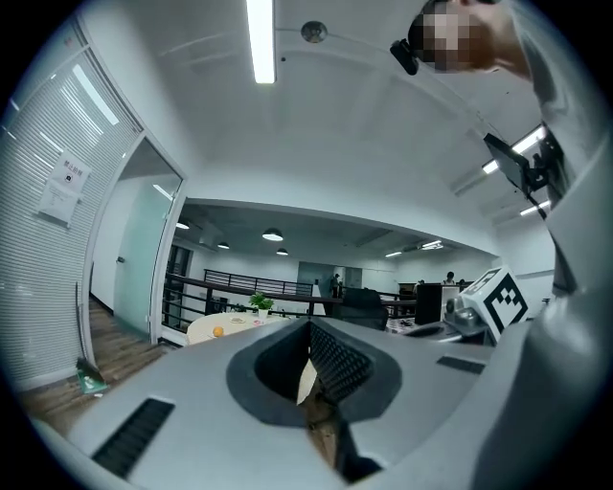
Compute the depth of point x=313, y=178 in camera coordinates. [cm] Answer: ~212 cm
depth of point x=261, y=255
[cm] Answer: ~733 cm
Is point x=282, y=171 further back in the scene than point x=212, y=285? Answer: yes
Please report the distance between the lens and point x=308, y=114. [cm] Answer: ~197 cm
What is the direct line distance between point x=282, y=171 and point x=420, y=212? [cm] Answer: ~256 cm
Give me the depth of point x=252, y=183. [cm] Answer: ~200 cm
Estimate depth: point x=420, y=212. [cm] Answer: ~225 cm
Compute the norm of the vector from point x=313, y=178 to point x=308, y=114. [cm] Answer: ~123 cm
